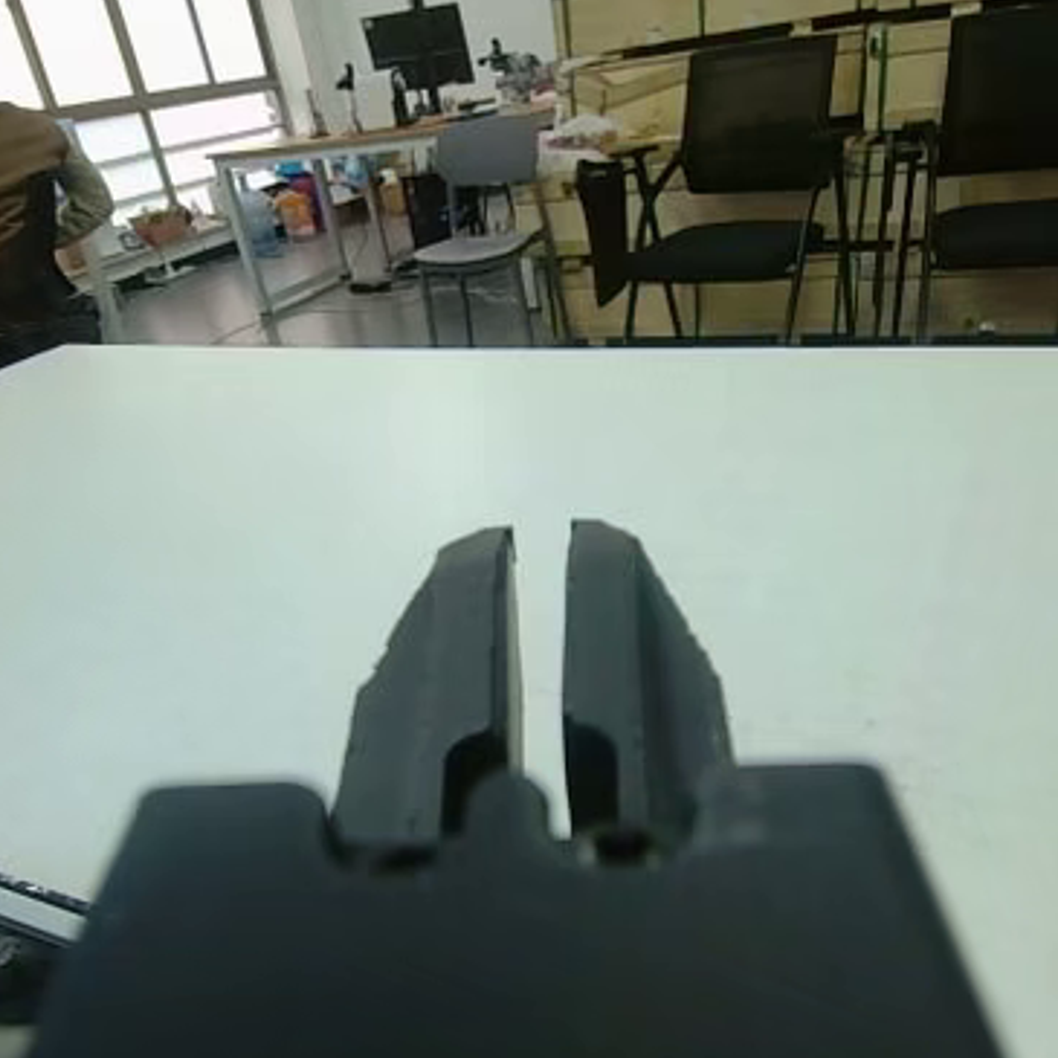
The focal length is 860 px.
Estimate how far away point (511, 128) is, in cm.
263.4
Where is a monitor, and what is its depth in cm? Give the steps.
Position in the image: (413, 39)
Edge pixels: (373, 59), (464, 41)
Size in the image = √((464 - 373)² + (59 - 41)²) = 93 px
Physical size ≈ 41.4 cm
Depth = focal length × physical size / size in the image = 860 × 41.4 / 93 = 382.8 cm
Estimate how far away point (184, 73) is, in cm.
486.8
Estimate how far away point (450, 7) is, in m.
3.754
